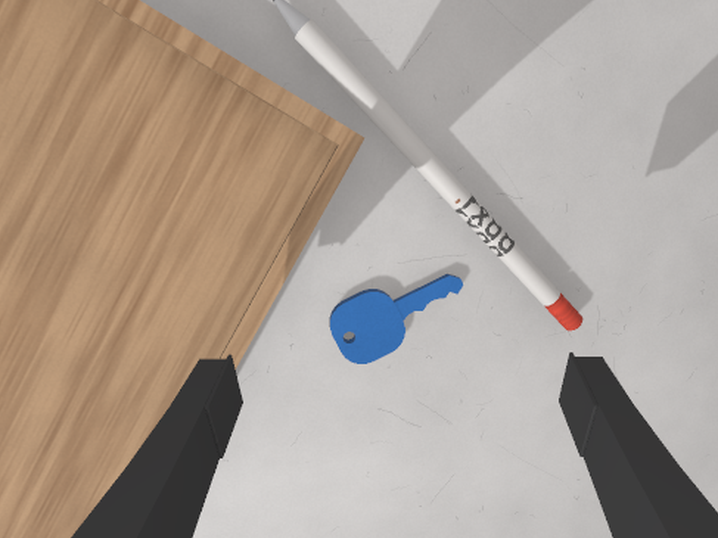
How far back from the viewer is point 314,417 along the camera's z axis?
161 millimetres

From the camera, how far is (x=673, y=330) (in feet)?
0.55

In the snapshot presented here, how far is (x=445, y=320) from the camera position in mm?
158

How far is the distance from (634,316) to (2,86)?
0.21 meters

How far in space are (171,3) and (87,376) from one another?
4.31 inches

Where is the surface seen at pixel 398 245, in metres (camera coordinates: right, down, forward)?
(0.013, -0.008, 0.151)

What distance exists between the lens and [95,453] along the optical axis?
15.3cm

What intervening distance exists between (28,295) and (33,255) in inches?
0.46

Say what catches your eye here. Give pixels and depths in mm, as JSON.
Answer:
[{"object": "tray", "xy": [43, 235], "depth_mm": 137}, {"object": "pen", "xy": [425, 161], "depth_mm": 138}, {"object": "key", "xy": [382, 319], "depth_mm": 152}]

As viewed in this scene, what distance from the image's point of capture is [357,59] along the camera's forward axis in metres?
0.14

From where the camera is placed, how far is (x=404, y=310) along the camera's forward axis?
15.2cm

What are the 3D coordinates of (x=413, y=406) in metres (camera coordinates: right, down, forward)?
(0.020, 0.048, 0.164)

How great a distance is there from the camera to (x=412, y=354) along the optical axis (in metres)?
0.16

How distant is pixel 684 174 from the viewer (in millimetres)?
155

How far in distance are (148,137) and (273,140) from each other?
0.03 m
